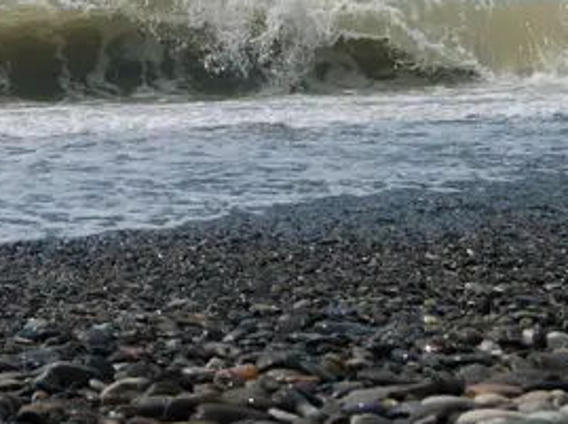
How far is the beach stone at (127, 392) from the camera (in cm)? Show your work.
Opposite edges: (99, 395), (148, 385)
Real span ≈ 13.4 cm
Span in the image = √((148 − 99)² + (395 − 385)²) = 50 px
Focal length ≈ 1570 px
Depth = focal length × real span ÷ span in the image = 1570 × 13.4 ÷ 50 = 420.8 cm
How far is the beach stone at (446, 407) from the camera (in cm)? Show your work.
Opposite edges: (415, 407), (472, 406)
Real span ≈ 14.1 cm
Span in the image = √((472 − 415)² + (407 − 406)²) = 57 px
Depth = focal length × real span ÷ span in the image = 1570 × 14.1 ÷ 57 = 388.4 cm
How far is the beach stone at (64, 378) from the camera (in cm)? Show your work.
Opposite edges: (33, 382), (94, 370)
Real span ≈ 17.0 cm
Span in the image = √((94 − 33)² + (382 − 370)²) = 62 px
Depth = focal length × real span ÷ span in the image = 1570 × 17.0 ÷ 62 = 430.5 cm
